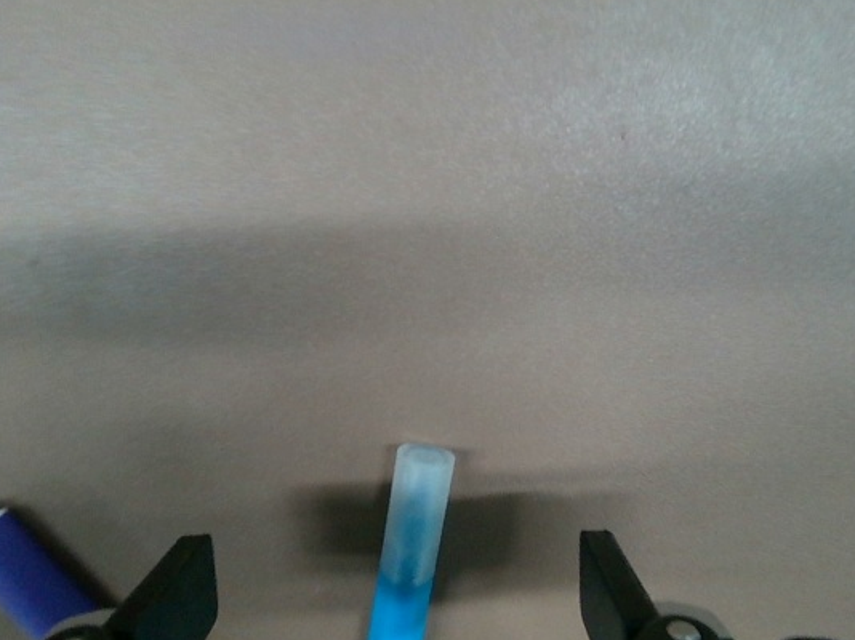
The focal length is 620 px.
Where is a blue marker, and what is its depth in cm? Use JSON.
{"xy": [423, 474], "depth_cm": 16.5}
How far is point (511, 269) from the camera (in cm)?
16.0
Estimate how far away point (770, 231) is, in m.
0.16
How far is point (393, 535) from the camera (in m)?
0.17
